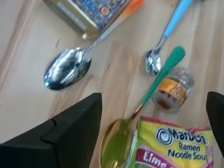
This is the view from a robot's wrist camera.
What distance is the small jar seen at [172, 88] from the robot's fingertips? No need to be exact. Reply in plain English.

Measured from the fingertips, the small jar seen at [172, 88] is 15 cm away.

